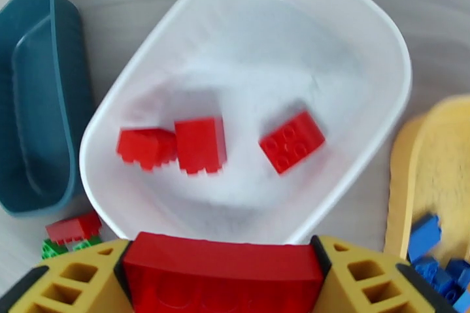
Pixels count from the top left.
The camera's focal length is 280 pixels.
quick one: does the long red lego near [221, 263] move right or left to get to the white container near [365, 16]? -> right
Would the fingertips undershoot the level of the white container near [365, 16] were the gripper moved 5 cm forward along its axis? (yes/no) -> yes
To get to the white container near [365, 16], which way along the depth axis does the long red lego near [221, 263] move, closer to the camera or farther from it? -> farther
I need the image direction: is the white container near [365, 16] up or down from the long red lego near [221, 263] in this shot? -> up
